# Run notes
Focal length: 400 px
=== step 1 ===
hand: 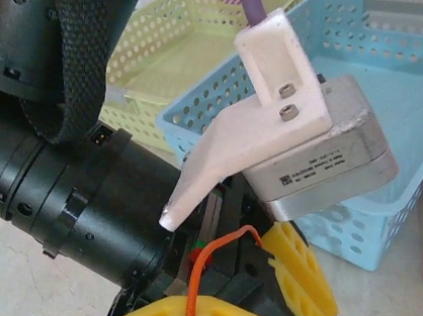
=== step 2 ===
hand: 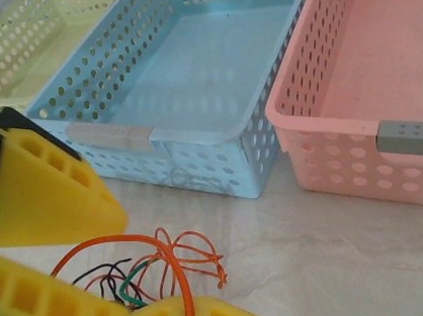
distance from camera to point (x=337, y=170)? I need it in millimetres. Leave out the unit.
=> 262
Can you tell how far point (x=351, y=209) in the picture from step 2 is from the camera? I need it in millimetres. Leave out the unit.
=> 279
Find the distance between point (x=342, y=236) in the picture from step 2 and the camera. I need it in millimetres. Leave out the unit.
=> 268
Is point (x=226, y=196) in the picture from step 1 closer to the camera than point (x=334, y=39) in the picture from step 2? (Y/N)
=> Y
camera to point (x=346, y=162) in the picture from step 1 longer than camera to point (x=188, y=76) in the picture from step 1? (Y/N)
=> N
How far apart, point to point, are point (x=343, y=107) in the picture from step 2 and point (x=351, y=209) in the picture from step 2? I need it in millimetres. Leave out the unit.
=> 99
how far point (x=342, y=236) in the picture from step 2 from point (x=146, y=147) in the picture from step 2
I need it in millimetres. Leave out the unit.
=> 145
